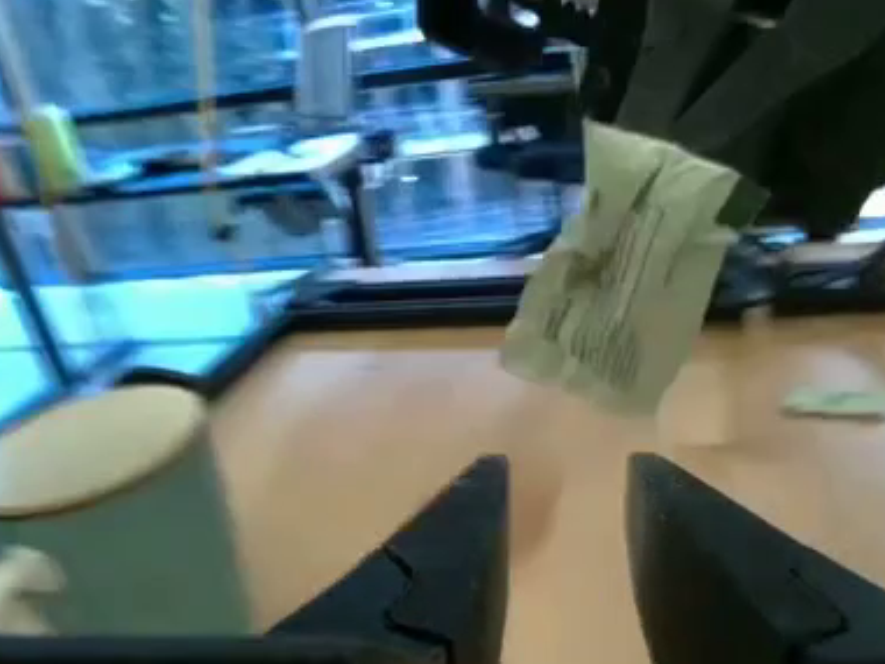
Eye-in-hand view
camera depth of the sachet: 13.0 cm
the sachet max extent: 4.9 cm
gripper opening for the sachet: 2.9 cm
